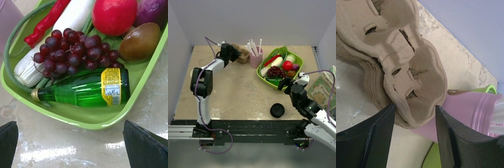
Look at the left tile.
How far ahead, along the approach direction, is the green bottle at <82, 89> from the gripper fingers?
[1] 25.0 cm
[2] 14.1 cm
[2] 14.1 cm
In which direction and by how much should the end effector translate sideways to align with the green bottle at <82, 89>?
right 1.9 cm
